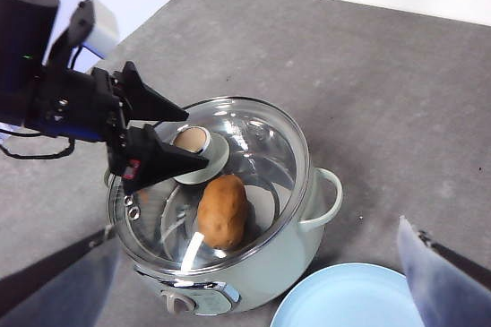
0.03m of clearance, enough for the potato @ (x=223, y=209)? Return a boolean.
false
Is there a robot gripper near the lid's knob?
Yes, a black one
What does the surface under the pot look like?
Mottled grey
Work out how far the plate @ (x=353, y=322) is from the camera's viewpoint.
0.456m
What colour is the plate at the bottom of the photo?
Light blue
